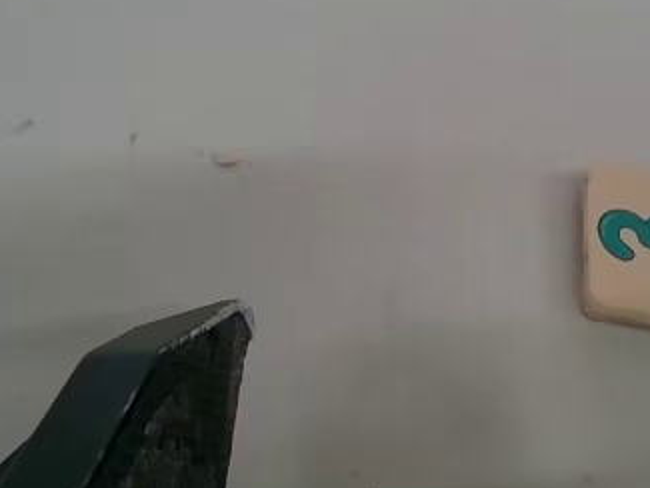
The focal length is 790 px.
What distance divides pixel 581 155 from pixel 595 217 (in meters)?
0.02

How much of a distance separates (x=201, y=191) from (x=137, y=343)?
0.07m

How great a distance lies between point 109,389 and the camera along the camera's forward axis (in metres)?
0.07

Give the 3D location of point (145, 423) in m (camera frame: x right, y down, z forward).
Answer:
(-0.015, 0.016, 0.071)

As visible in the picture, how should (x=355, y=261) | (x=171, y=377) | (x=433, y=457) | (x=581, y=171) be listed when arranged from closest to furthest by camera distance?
(x=171, y=377) < (x=433, y=457) < (x=355, y=261) < (x=581, y=171)

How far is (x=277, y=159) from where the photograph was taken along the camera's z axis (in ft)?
0.49

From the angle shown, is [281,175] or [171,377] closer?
[171,377]

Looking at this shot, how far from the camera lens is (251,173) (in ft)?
0.48

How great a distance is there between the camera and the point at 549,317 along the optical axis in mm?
136

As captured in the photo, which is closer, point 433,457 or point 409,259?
point 433,457

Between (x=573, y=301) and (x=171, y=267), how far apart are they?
0.07 m

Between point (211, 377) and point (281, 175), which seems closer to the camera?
point (211, 377)

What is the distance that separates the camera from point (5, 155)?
14.4cm

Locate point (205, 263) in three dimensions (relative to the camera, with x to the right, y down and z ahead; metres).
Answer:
(-0.019, 0.003, 0.134)

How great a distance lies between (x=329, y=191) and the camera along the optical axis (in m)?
0.15

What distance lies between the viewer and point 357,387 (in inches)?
4.85

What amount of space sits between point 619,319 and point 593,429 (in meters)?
0.02

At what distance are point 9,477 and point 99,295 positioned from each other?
65 millimetres

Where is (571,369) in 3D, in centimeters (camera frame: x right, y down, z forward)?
(4.2, 2.1, 12.9)

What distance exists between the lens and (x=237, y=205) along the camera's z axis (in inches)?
5.62

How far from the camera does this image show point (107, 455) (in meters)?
0.07

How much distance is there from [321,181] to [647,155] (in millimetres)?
74

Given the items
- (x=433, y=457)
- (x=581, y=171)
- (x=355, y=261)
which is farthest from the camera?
(x=581, y=171)
